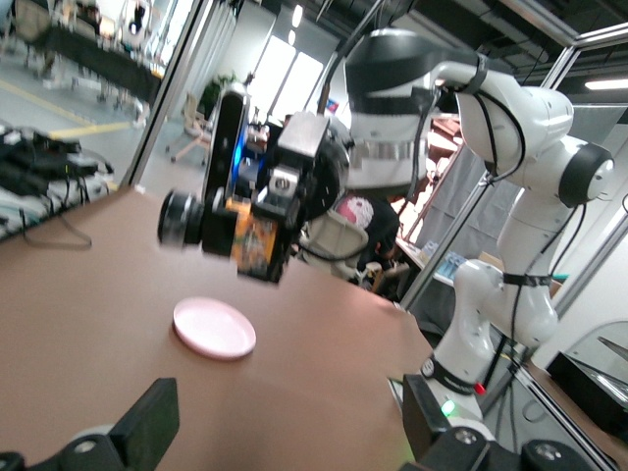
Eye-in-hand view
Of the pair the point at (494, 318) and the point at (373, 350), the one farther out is the point at (373, 350).
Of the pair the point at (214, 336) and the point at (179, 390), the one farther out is the point at (214, 336).
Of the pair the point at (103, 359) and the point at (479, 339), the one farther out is the point at (479, 339).
